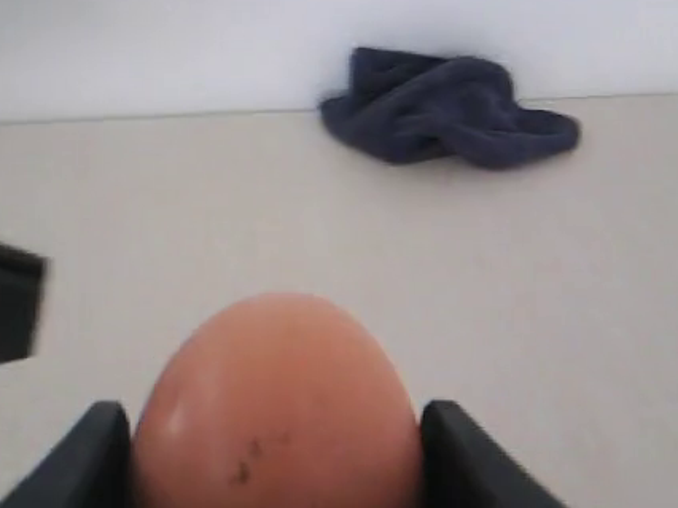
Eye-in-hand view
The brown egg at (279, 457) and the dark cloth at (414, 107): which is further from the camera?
The dark cloth.
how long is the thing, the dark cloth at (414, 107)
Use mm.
About 215 mm.
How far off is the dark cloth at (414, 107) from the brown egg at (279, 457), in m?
About 0.557 m.
